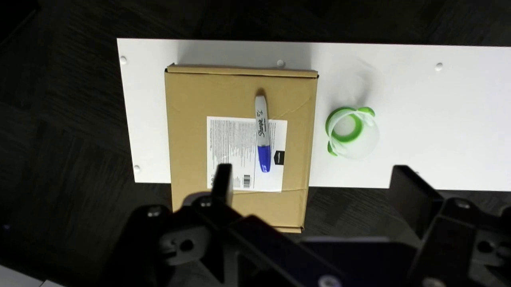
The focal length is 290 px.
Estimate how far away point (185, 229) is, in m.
0.11
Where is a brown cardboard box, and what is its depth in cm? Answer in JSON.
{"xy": [299, 151], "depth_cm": 52.0}
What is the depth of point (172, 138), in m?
0.51
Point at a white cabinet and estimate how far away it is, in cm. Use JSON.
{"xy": [431, 127], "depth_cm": 59.7}
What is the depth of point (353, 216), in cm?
137.4
